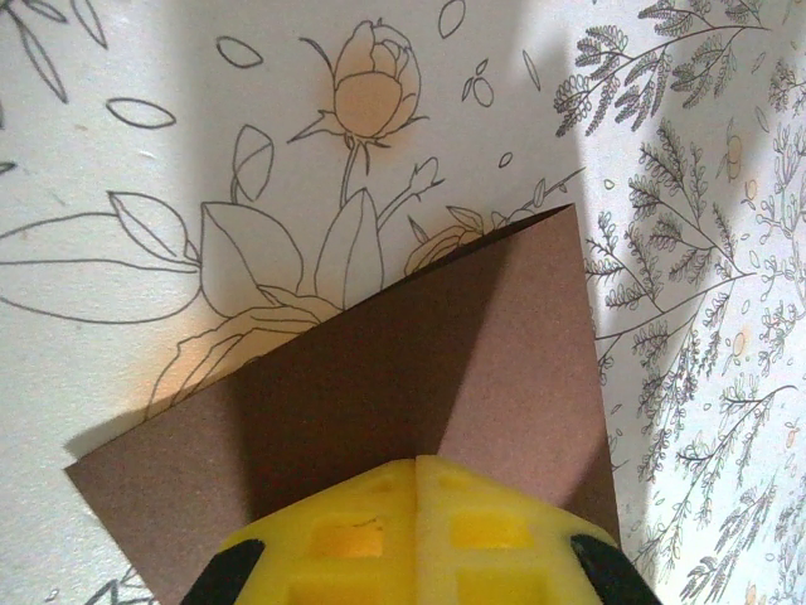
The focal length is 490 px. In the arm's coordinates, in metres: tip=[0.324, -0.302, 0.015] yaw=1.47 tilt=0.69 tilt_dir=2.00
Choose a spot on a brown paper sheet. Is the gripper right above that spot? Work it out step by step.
Brown paper sheet: pixel (466, 364)
Going straight down, the gripper lands at: (412, 480)
Gap right in the picture ~ 0.012 m
Gap up in the picture ~ 0.022 m
Picture right, in the arm's axes = (cos(yaw), sin(yaw)) = (cos(1.47), sin(1.47)) = (0.101, 0.995)
Picture up, in the arm's axes = (-sin(yaw), cos(yaw)) = (-0.995, 0.101)
Move = gap right * picture right + gap up * picture up = 0.012 * (0.101, 0.995) + 0.022 * (-0.995, 0.101) = (-0.021, 0.014) m
Goal = tip + move = (0.324, -0.302) + (-0.021, 0.014) = (0.303, -0.288) m
Length of the move = sqrt((-0.021)**2 + 0.014**2) = 0.025 m
Lined up (within 0.02 m)? 0.025 >= 0.02, so no
